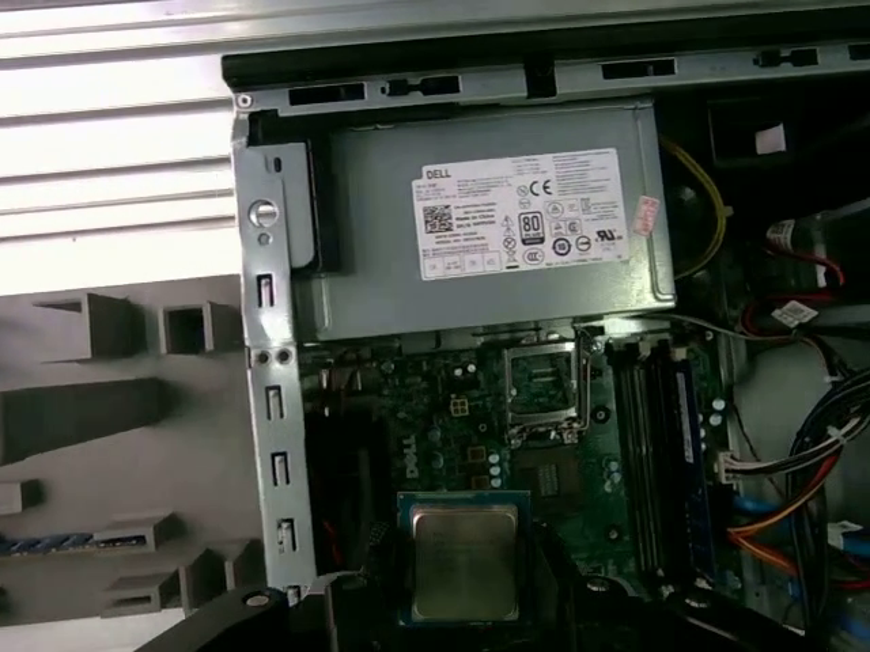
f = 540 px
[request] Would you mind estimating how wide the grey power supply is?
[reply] ~7.7 cm
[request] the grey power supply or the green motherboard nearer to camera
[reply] the grey power supply
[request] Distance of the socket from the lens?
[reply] ~33.9 cm
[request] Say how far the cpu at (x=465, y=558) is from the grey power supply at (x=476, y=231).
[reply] ~11.2 cm
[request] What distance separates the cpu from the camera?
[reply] ~14.5 cm
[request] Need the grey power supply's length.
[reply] ~13.6 cm
